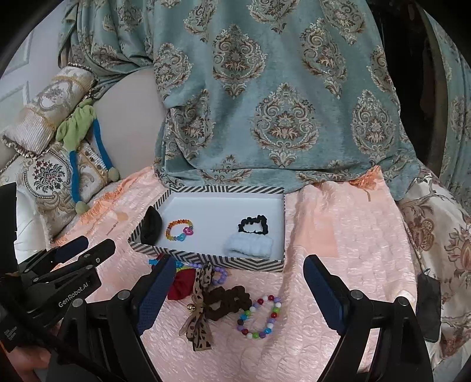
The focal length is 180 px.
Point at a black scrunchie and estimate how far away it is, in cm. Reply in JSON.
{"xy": [260, 219], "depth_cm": 39.4}
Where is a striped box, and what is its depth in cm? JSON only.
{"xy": [239, 263], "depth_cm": 29.6}
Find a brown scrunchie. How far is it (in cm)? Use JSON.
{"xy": [234, 298], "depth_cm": 25.1}
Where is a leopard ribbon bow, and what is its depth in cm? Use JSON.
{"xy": [197, 329], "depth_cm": 20.7}
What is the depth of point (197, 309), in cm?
24.0
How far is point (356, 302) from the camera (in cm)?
6.1
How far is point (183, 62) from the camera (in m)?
0.47
